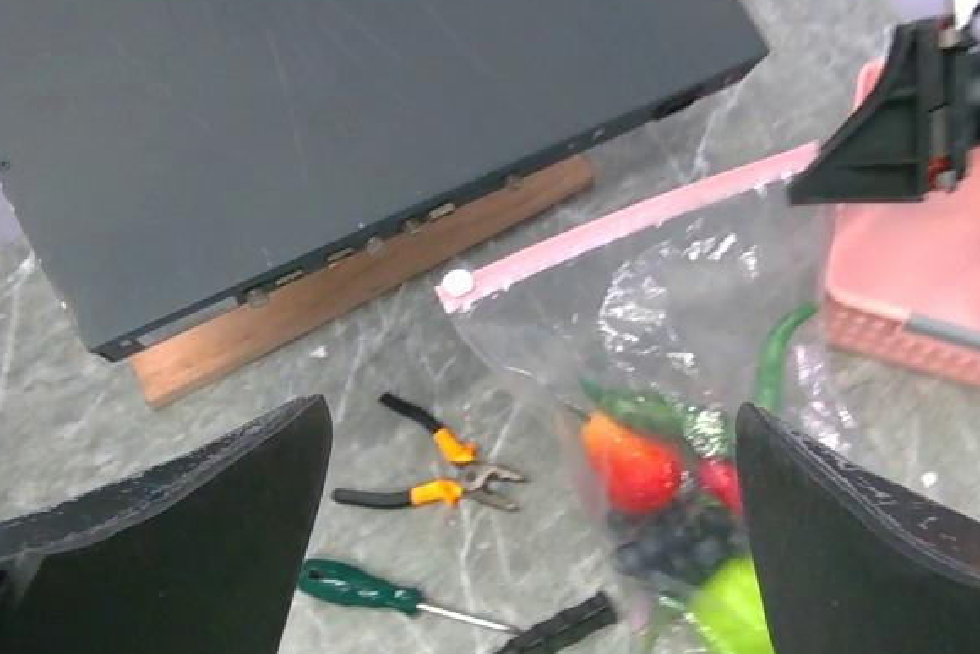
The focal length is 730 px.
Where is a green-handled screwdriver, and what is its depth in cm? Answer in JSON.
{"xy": [333, 580], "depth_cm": 49.7}
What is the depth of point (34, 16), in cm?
35.9
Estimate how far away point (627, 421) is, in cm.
47.3
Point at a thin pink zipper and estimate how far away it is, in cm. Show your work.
Position in the image: (705, 191)
Opposite edges: (441, 301), (816, 146)
Apparent size = √((816 - 441)² + (301 - 146)²) = 406 px
True size ≈ 26.1 cm
Depth = focal length × true size / apparent size = 730 × 26.1 / 406 = 46.9 cm
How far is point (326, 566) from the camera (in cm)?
50.1
